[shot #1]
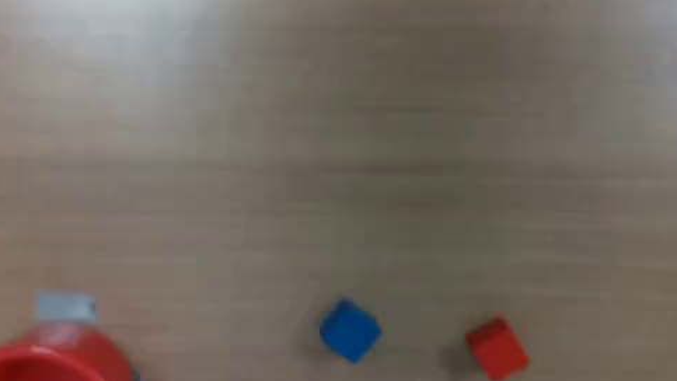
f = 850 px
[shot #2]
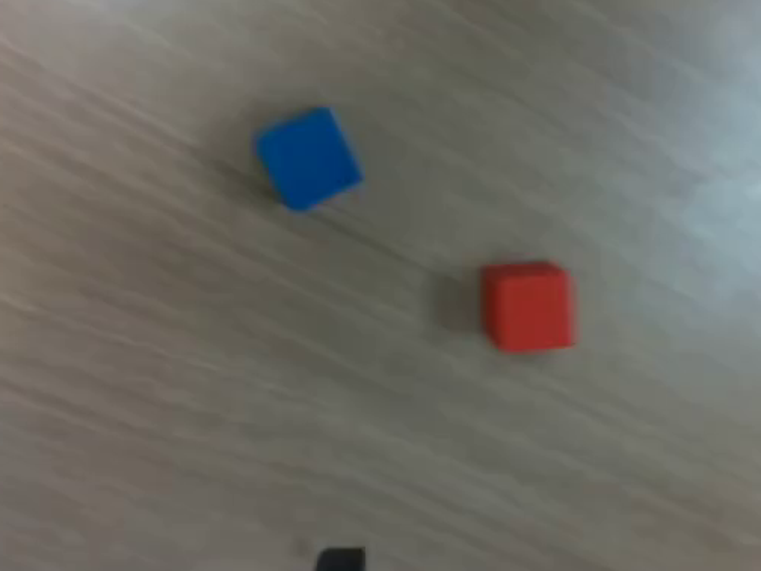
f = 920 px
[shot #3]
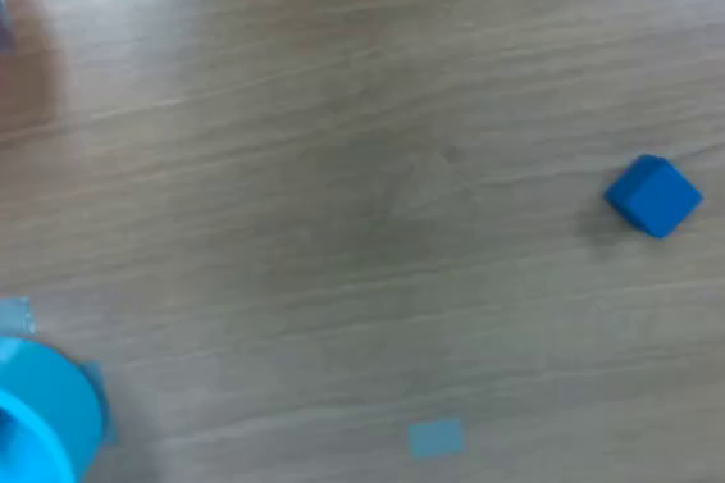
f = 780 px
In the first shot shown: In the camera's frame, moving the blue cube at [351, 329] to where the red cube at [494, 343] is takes 8.2 cm to the right, 0.9 cm down and 0.7 cm forward.
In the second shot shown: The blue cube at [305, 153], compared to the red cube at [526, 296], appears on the left side in the image.
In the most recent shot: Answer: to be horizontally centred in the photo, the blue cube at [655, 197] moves left.
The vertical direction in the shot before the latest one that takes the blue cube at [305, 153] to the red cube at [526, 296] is down.
